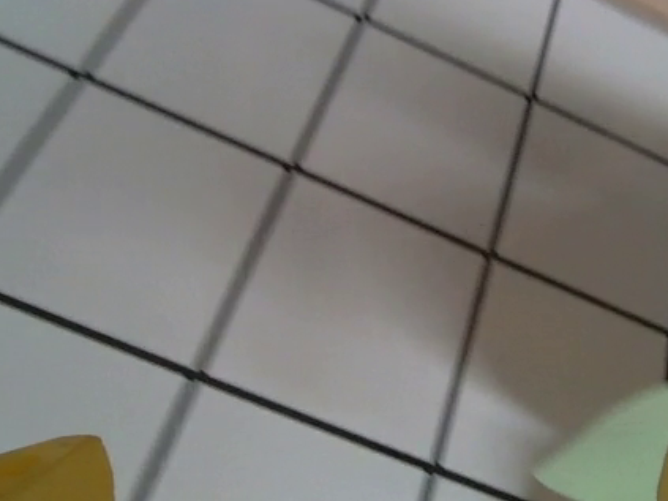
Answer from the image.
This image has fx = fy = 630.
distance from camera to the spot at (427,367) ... 26 centimeters
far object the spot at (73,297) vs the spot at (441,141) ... the spot at (441,141)
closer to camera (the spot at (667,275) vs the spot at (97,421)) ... the spot at (97,421)
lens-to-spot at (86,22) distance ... 29 centimeters
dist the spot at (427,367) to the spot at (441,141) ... 11 centimeters
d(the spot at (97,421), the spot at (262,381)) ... 6 centimeters
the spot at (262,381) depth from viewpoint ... 25 centimeters
